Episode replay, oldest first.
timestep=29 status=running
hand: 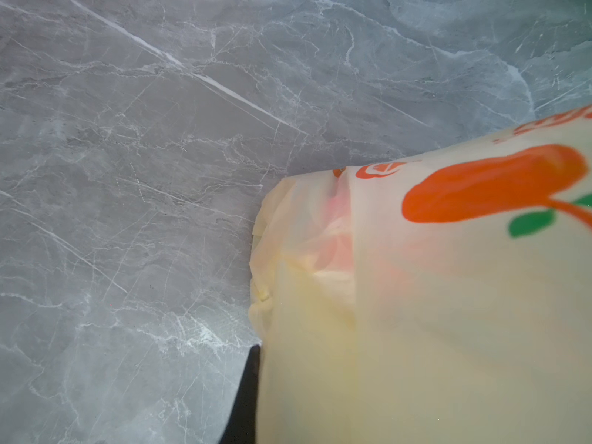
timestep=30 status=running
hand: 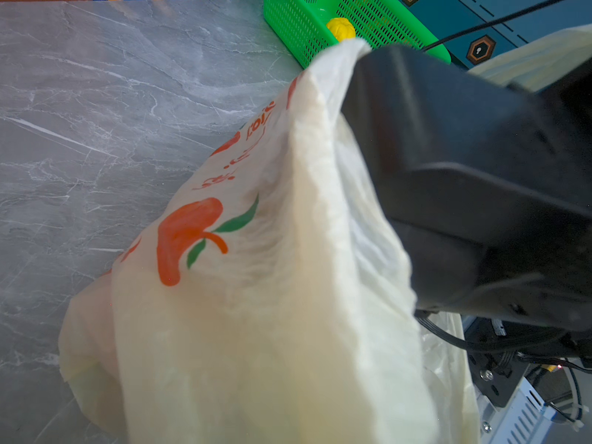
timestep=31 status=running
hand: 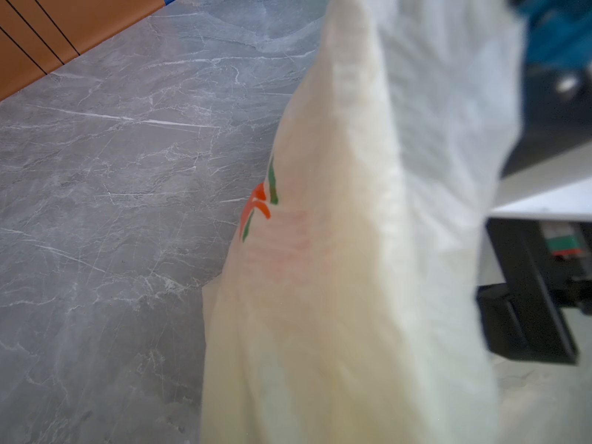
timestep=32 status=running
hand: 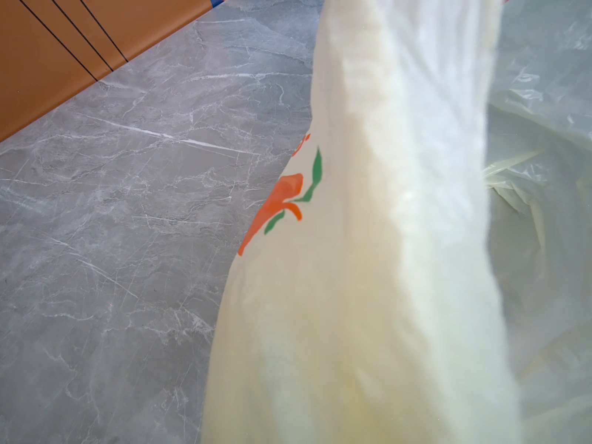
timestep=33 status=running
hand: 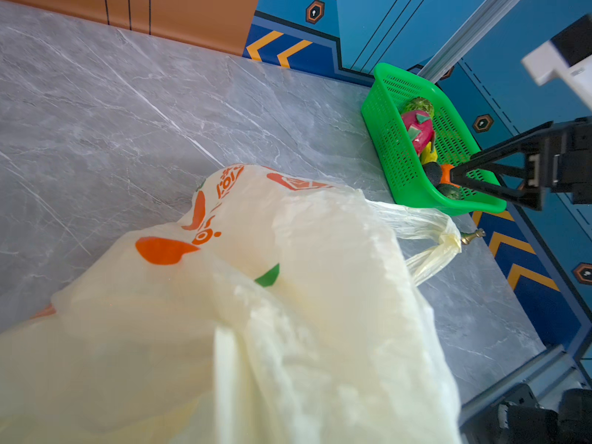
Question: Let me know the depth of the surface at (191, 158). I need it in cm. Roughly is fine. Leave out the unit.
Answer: 38

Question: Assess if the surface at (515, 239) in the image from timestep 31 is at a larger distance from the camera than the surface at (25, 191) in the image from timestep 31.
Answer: No.

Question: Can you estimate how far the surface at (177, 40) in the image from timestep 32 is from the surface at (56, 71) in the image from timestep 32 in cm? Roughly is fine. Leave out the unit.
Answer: 24

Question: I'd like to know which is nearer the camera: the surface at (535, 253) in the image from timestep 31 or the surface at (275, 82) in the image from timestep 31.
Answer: surface at (535, 253) in the image from timestep 31

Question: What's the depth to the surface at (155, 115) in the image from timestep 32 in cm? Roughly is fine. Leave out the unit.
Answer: 39

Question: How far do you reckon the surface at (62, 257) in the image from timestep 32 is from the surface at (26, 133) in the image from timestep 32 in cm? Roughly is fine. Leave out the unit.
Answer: 28

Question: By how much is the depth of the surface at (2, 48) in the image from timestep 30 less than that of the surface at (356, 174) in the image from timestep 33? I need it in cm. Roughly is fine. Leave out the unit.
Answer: 28

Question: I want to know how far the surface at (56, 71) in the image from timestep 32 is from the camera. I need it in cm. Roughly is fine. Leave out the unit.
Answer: 41

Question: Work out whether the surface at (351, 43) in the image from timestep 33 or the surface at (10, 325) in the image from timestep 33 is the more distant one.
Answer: surface at (351, 43) in the image from timestep 33

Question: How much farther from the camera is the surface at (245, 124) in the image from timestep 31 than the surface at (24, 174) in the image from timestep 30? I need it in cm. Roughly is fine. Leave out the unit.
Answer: 12

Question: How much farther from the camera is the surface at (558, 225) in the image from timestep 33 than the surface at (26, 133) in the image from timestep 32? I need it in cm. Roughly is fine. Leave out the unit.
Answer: 25

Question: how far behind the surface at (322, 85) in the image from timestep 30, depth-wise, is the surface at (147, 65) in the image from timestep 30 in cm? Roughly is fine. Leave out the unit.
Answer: 31

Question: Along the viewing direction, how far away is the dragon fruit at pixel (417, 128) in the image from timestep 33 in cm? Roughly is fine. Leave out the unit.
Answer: 57

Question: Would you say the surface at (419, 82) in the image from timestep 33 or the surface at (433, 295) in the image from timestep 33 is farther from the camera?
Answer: surface at (419, 82) in the image from timestep 33

